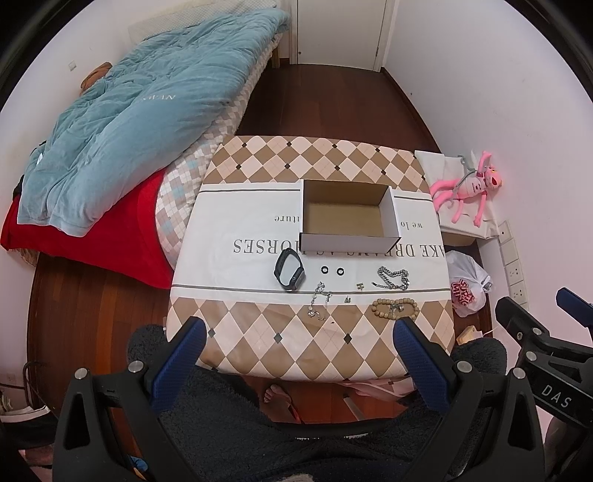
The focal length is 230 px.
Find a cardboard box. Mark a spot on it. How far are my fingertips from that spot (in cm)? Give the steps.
Where the fingertips would meet: at (298, 311), depth ≈ 13.1 cm
Cardboard box: at (344, 216), depth ≈ 46.2 cm
Forward = object depth - fingertip depth = 46.2 - 13.1 = 33.1 cm
Right of the fingertips ≈ 9.6 cm
Down from the fingertips ≈ -10.8 cm
Total distance = √(forward² + right² + down²) = √(33.1² + 9.6² + (-10.8)²) = 36.1 cm
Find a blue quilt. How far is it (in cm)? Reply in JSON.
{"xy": [155, 101], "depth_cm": 39.5}
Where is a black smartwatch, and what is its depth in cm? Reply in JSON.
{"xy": [297, 278], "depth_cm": 37.9}
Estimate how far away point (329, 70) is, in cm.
165.3
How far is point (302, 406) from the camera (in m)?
0.665
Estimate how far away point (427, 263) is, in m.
0.425
